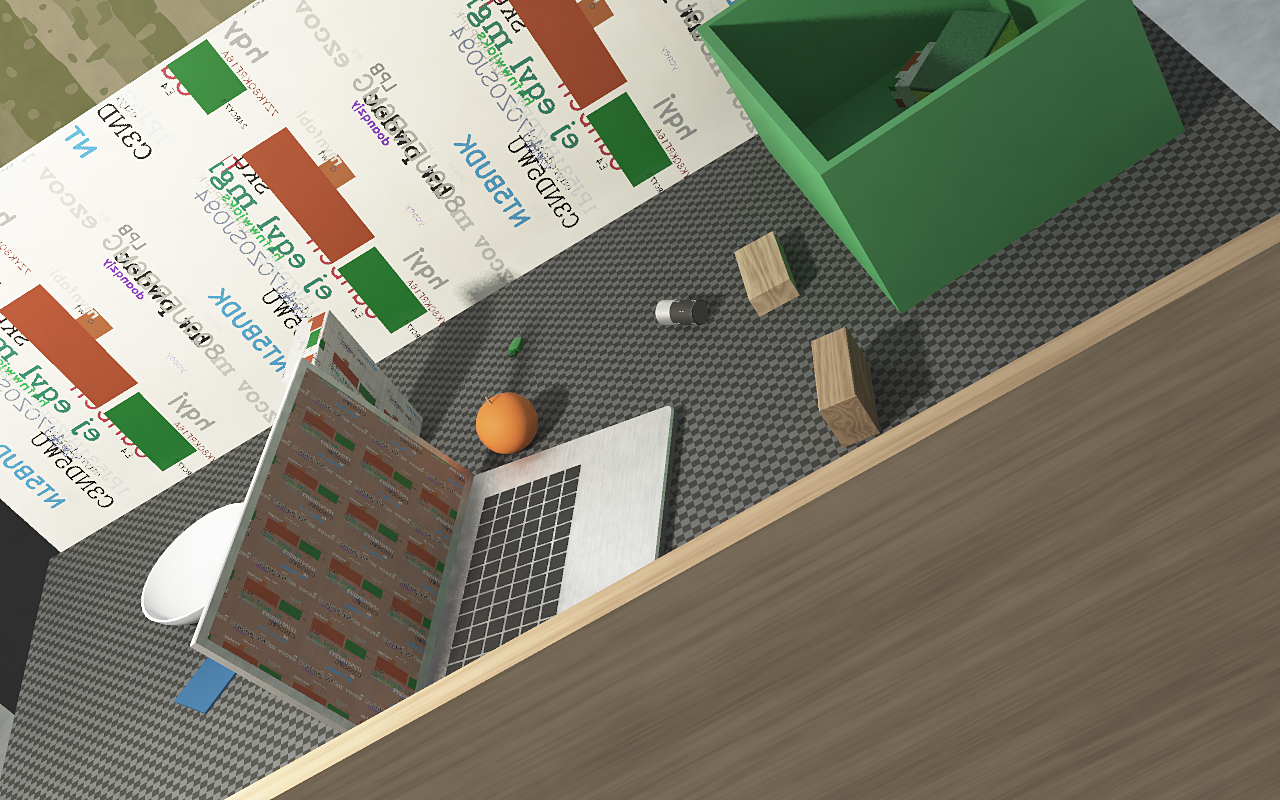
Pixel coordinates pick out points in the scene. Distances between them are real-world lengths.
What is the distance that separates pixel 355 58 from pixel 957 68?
2.132ft

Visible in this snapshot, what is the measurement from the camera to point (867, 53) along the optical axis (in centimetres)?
176.0

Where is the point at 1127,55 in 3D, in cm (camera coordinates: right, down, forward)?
(42.1, -29.8, 139.1)

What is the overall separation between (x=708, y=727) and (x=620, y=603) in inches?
4.47

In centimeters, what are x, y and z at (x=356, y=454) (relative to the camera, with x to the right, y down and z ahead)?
(-26.8, 5.2, 152.4)

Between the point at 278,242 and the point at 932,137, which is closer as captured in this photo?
the point at 932,137

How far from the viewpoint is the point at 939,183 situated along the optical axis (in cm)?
141.1

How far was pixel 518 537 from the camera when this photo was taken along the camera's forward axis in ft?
4.967

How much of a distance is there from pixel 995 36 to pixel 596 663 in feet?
3.096

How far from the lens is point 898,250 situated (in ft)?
4.713

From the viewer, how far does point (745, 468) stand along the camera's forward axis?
1.433 meters

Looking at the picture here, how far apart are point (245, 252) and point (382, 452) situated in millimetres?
445

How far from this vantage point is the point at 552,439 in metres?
1.623

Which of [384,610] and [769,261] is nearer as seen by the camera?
[384,610]

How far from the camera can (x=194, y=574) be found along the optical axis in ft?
5.850

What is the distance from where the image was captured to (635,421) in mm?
1549

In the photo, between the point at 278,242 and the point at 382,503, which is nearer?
the point at 382,503

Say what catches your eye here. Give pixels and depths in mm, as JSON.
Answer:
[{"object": "block", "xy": [844, 387], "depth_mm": 1360}, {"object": "tile", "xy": [205, 686], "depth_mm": 1630}]
